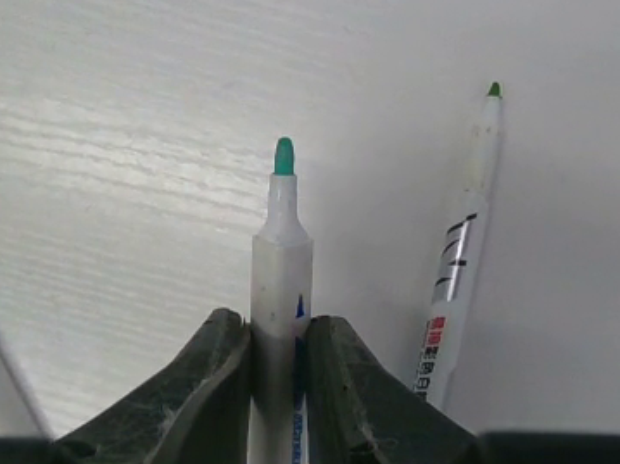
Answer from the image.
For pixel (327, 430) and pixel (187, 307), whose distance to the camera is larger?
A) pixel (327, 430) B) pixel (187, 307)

B) pixel (187, 307)

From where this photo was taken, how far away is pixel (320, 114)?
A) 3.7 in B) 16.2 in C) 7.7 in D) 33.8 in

C) 7.7 in

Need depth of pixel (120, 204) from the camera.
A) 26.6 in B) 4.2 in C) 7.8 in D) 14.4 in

C) 7.8 in

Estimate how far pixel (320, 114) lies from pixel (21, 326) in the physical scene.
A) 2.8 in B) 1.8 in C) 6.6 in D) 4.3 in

D) 4.3 in

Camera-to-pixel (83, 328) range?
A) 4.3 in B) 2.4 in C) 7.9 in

C) 7.9 in

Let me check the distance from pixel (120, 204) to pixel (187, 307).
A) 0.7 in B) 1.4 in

B) 1.4 in

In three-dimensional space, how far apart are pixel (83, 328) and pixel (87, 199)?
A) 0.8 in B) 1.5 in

B) 1.5 in

